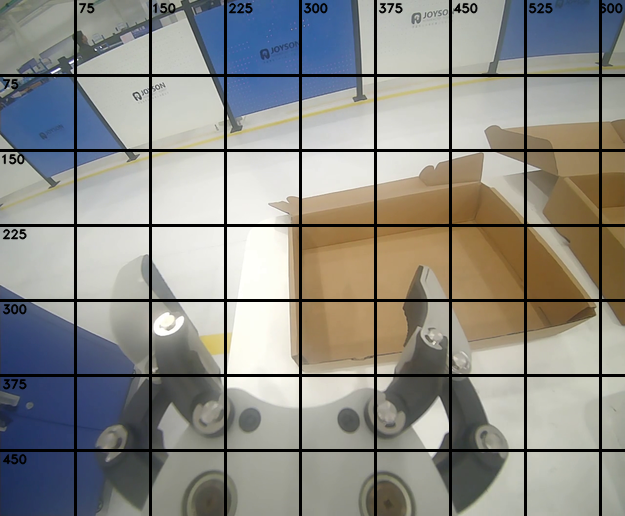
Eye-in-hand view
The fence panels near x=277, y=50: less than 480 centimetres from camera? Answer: Yes
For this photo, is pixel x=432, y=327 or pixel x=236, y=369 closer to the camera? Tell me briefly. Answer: It looks like pixel x=432, y=327 is nearer.
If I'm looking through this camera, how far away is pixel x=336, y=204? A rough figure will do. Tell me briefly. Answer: I'd say 40 centimetres.
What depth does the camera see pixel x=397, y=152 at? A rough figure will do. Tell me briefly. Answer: That's 184 centimetres.
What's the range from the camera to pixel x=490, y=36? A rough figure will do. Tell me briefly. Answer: 218 centimetres or so.
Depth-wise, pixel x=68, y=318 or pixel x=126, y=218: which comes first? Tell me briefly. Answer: Pixel x=68, y=318 sits closer.
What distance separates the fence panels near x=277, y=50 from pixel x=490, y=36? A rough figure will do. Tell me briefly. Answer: Just about 225 centimetres.
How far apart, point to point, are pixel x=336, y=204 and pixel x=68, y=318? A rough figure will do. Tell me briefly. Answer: Around 200 centimetres.
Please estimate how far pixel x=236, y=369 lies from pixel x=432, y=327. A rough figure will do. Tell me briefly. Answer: Just about 30 centimetres.
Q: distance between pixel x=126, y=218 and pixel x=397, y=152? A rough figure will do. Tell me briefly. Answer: About 245 centimetres.
